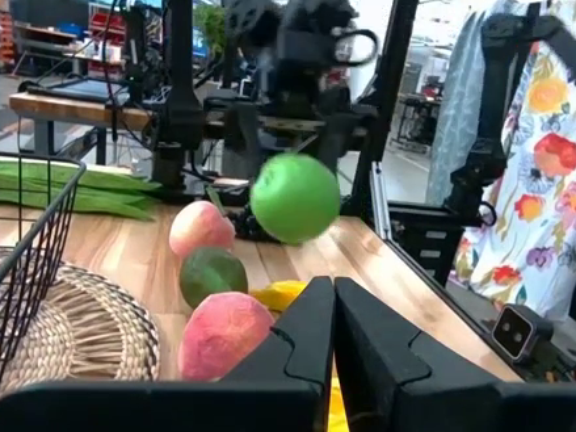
* **the spot at (265, 370) depth from viewpoint (cm):** 6.1
* **the avocado at pixel (211, 273) depth (from camera) (cm):** 41.8
* **front-most of the spot at (406, 363), the spot at (252, 317):** spot at (406, 363)
* **deeper object, the spot at (274, 343) vs the spot at (389, 297):** spot at (389, 297)
* **the spot at (320, 246) observed depth (cm):** 66.9
* **lens-to-spot at (416, 352) distance (cm):** 6.6
